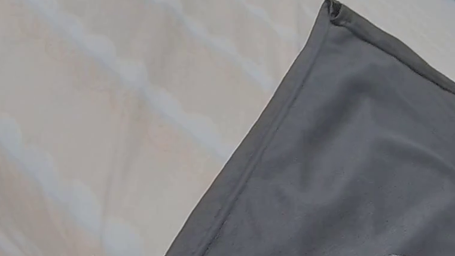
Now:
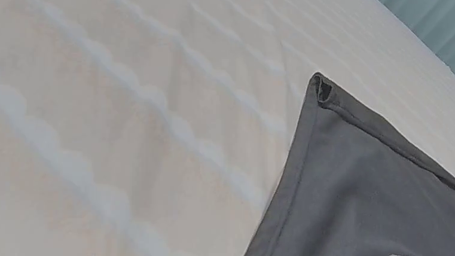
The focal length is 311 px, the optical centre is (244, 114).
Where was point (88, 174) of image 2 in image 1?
[111, 50]
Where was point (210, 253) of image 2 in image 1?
[221, 117]
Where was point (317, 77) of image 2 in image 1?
[328, 0]
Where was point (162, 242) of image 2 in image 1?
[176, 103]
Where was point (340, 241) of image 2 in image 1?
[354, 125]
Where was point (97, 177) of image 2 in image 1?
[118, 52]
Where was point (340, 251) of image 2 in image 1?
[354, 132]
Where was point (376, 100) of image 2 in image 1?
[392, 29]
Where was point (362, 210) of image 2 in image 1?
[376, 105]
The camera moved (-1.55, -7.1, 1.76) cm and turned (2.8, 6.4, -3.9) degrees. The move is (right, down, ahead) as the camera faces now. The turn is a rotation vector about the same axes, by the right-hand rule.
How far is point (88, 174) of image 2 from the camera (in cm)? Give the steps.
Same point in image 1: (111, 50)
Lens distortion: too large to triangulate
Estimated depth ~ 16.0 cm
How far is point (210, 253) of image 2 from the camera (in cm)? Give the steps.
Same point in image 1: (221, 117)
Lens distortion: too large to triangulate
Estimated depth ~ 17.0 cm
